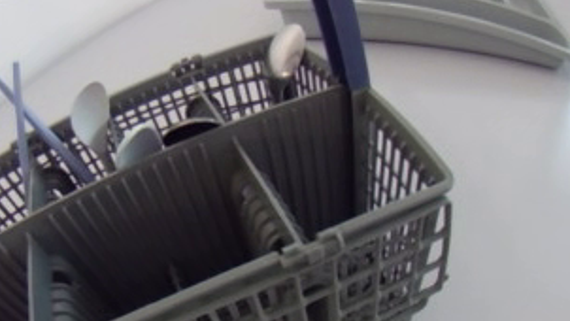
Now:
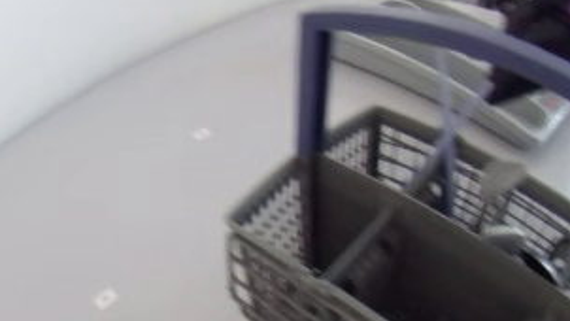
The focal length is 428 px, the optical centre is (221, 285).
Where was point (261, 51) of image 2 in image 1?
[177, 24]
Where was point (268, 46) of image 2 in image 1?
[186, 17]
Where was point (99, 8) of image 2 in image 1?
[12, 12]
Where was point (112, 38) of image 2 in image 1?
[30, 39]
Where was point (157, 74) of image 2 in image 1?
[75, 66]
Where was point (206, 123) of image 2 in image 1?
hidden
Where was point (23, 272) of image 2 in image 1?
out of view
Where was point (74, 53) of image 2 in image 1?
out of view
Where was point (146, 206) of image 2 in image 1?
hidden
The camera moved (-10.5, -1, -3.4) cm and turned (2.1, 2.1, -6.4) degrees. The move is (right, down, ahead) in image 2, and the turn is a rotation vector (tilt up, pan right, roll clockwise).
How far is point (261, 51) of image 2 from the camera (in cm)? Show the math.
Match in image 1: (177, 24)
Lens distortion: too large to triangulate
Estimated depth ~ 59.7 cm
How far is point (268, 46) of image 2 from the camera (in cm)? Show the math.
Match in image 1: (186, 17)
Lens distortion: too large to triangulate
Estimated depth ~ 60.9 cm
